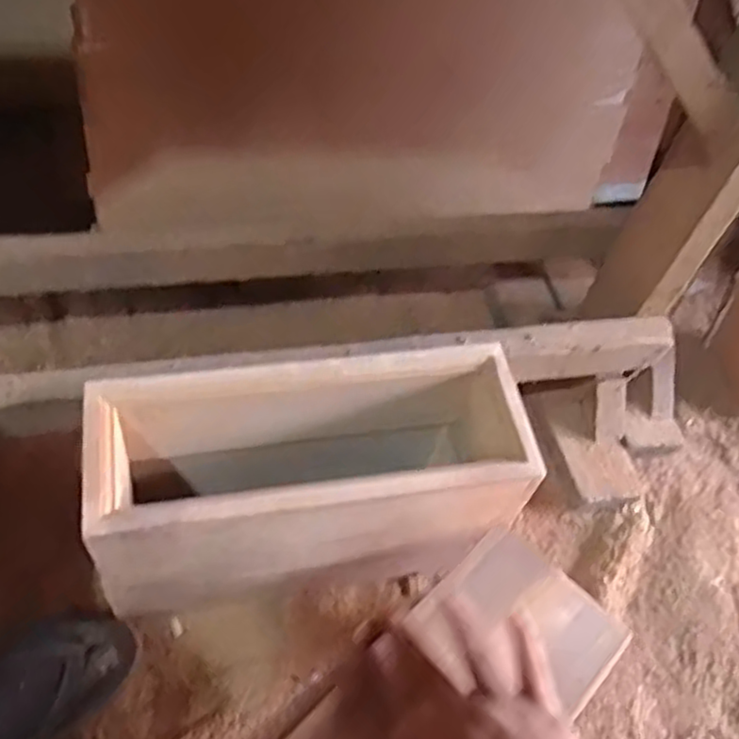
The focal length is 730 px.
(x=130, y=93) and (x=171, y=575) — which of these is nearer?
(x=171, y=575)

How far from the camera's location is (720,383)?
3.357 ft

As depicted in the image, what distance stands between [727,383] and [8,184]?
1108 mm

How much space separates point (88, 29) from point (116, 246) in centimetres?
21.8

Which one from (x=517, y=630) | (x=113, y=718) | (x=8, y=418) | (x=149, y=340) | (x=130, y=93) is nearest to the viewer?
(x=517, y=630)

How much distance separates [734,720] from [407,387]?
517 mm

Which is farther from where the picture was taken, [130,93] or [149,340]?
[149,340]

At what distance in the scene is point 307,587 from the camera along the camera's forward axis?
812 millimetres

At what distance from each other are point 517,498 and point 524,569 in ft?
0.538

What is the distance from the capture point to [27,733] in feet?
2.149

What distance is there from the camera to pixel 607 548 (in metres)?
0.875

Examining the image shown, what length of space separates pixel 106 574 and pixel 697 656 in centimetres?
65.1

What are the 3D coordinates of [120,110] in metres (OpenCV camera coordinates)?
(-0.286, -0.297, 0.835)

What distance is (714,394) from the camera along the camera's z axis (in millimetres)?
1028

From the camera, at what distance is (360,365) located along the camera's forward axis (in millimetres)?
698

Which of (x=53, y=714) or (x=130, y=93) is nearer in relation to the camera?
(x=53, y=714)

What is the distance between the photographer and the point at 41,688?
67.2 cm

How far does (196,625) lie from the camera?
779 mm

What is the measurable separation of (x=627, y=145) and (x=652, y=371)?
333mm

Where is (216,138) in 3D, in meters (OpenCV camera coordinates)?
(-0.192, -0.290, 0.912)

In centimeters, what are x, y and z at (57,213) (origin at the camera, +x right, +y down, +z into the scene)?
(-52.0, -26.0, 121.4)

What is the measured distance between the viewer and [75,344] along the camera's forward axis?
100.8 centimetres

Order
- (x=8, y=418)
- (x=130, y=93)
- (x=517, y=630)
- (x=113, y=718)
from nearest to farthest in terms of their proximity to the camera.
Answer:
(x=517, y=630) → (x=8, y=418) → (x=113, y=718) → (x=130, y=93)
